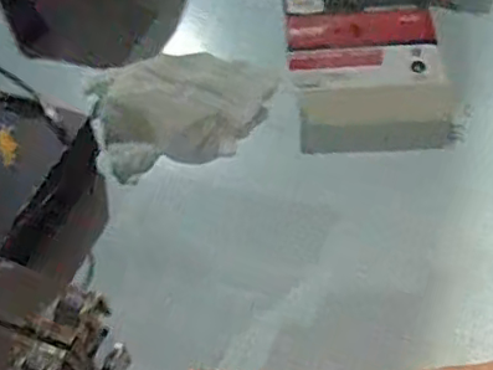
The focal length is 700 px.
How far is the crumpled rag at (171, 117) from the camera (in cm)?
52.0
